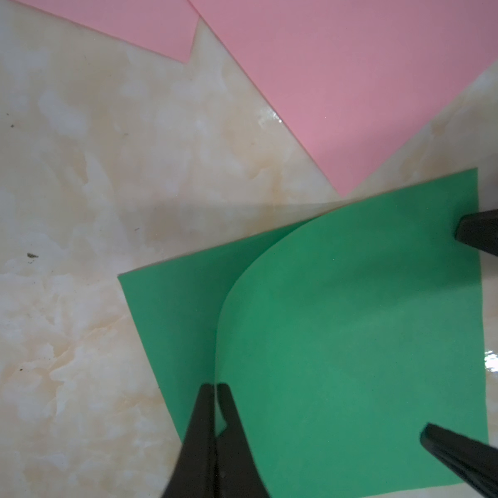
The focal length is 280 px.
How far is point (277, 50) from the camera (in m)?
0.12
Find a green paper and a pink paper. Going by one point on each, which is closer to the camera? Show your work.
Green paper: at (350, 346), depth ~ 15.7 cm
Pink paper: at (157, 25), depth ~ 12.4 cm
Comparison: 12.4 < 15.7
Closer: pink paper
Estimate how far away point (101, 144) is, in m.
0.14
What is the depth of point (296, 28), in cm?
12.3
